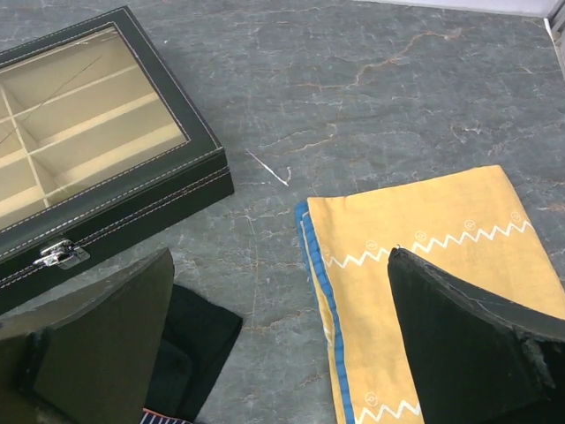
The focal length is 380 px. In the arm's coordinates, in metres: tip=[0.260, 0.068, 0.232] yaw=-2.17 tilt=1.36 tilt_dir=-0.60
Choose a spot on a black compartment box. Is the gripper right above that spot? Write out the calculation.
Black compartment box: at (132, 212)
Spot straight below the gripper: (283, 343)
Gap right in the image ~ -0.137 m
Gap up in the image ~ 0.106 m
Image right, in the arm's axes = (cos(yaw), sin(yaw)) = (cos(-2.17), sin(-2.17)) = (-0.564, -0.826)
Image up, in the arm's axes = (-sin(yaw), cos(yaw)) = (0.826, -0.564)
Move = gap right * image right + gap up * image up = -0.137 * (-0.564, -0.826) + 0.106 * (0.826, -0.564) = (0.165, 0.053) m
New position = tip + move = (0.260, 0.068) + (0.165, 0.053) = (0.425, 0.121) m
Distance to move = sqrt(0.165**2 + 0.053**2) = 0.173 m
Lined up (within 0.02 m)? 0.173 >= 0.02, so no
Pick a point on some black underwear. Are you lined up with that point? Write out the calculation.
Black underwear: at (198, 339)
Spot straight below the gripper: (283, 343)
Gap right in the image ~ -0.076 m
Gap up in the image ~ 0.001 m
Image right, in the arm's axes = (cos(yaw), sin(yaw)) = (cos(-2.17), sin(-2.17)) = (-0.564, -0.826)
Image up, in the arm's axes = (-sin(yaw), cos(yaw)) = (0.826, -0.564)
Move = gap right * image right + gap up * image up = -0.076 * (-0.564, -0.826) + 0.001 * (0.826, -0.564) = (0.044, 0.062) m
New position = tip + move = (0.260, 0.068) + (0.044, 0.062) = (0.304, 0.130) m
Distance to move = sqrt(0.044**2 + 0.062**2) = 0.076 m
Lined up (within 0.02 m)? 0.076 >= 0.02, so no
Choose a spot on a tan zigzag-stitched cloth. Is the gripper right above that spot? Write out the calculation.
Tan zigzag-stitched cloth: at (433, 221)
Spot straight below the gripper: (283, 343)
Gap right in the image ~ 0.152 m
Gap up in the image ~ 0.114 m
Image right, in the arm's axes = (cos(yaw), sin(yaw)) = (cos(-2.17), sin(-2.17)) = (-0.564, -0.826)
Image up, in the arm's axes = (-sin(yaw), cos(yaw)) = (0.826, -0.564)
Move = gap right * image right + gap up * image up = 0.152 * (-0.564, -0.826) + 0.114 * (0.826, -0.564) = (0.008, -0.190) m
New position = tip + move = (0.260, 0.068) + (0.008, -0.190) = (0.268, -0.122) m
Distance to move = sqrt(0.008**2 + (-0.190)**2) = 0.190 m
Lined up (within 0.02 m)? 0.190 >= 0.02, so no
